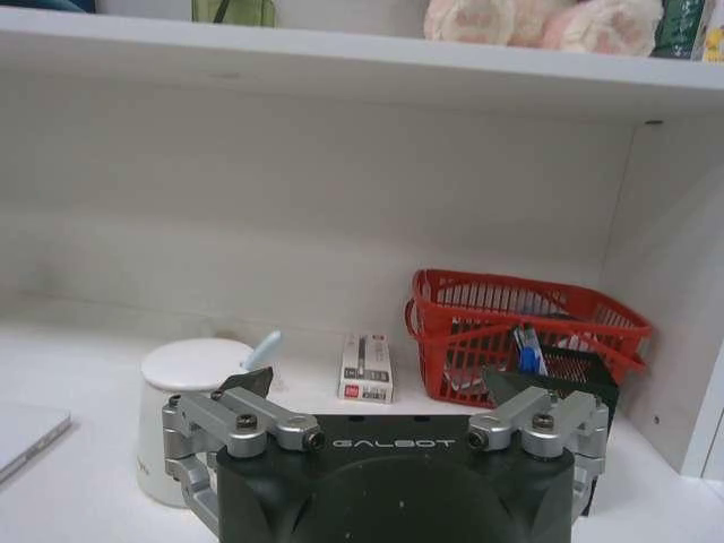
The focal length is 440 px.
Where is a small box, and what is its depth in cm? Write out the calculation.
Position in the image: (365, 367)
Edges: (341, 368), (391, 368)
Apparent size = 391 - 341 = 50 px
True size: about 5.8 cm
Depth = focal length * true size / apparent size = 440 * 5.8 / 50 = 51.0 cm
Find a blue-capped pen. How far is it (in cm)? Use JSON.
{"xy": [525, 350], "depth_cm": 32.4}
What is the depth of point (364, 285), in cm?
63.0
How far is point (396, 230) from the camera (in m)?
0.608
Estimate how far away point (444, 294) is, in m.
0.605
